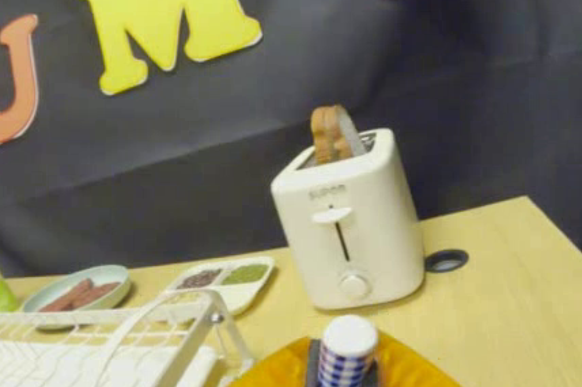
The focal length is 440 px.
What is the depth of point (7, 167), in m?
0.79
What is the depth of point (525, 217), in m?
0.53
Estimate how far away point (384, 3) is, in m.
0.69
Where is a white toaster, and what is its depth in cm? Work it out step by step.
Position in the image: (344, 203)
Edges: (289, 242), (414, 205)
Span in the image = sqrt((414 - 289)**2 + (242 - 205)**2) = 130 px
Real span ~ 12.6 cm
Depth = focal length * real span / span in the image = 440 * 12.6 / 130 = 42.6 cm
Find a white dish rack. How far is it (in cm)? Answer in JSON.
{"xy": [30, 386], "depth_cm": 31.2}
